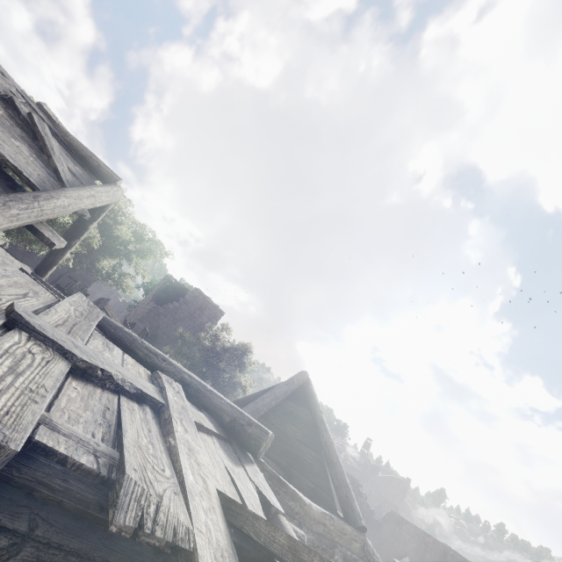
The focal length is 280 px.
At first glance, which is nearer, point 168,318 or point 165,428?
point 165,428

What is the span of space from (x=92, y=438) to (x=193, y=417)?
1.95 m

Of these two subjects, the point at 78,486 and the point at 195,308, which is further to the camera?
the point at 195,308

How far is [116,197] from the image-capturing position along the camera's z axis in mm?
7391

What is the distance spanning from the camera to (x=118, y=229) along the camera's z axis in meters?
16.4

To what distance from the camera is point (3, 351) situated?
1.80 metres

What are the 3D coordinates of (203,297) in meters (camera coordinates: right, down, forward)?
(-7.86, 1.64, 28.41)

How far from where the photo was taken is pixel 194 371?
20844mm

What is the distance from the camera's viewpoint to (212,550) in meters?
1.69

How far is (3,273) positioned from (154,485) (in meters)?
2.78

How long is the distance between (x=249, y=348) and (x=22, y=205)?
1968cm

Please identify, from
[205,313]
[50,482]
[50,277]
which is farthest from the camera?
[205,313]

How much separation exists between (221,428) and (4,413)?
361 centimetres

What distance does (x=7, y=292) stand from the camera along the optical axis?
101 inches

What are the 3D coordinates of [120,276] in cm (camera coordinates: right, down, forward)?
(-1127, -34, 1977)

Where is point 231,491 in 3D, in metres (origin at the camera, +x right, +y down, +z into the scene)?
(-0.49, 2.10, 2.80)

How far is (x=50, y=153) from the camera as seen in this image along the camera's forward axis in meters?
5.72

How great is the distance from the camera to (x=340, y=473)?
7.61m

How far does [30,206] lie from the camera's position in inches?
162

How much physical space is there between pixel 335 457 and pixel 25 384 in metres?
8.34

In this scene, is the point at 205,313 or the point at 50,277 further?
the point at 205,313

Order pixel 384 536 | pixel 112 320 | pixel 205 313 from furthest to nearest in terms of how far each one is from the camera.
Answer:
pixel 384 536
pixel 205 313
pixel 112 320

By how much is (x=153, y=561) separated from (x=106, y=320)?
5388mm
